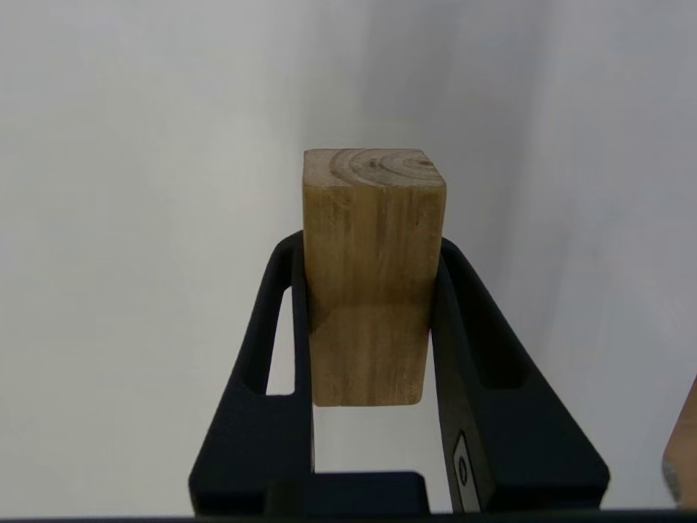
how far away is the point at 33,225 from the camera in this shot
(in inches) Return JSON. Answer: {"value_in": 7.9}
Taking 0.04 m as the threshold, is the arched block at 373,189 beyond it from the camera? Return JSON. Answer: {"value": true}
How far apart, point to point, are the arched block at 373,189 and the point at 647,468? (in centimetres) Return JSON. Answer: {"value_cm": 26.1}
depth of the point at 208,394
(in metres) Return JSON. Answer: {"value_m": 0.239}
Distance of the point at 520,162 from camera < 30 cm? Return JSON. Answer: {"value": true}
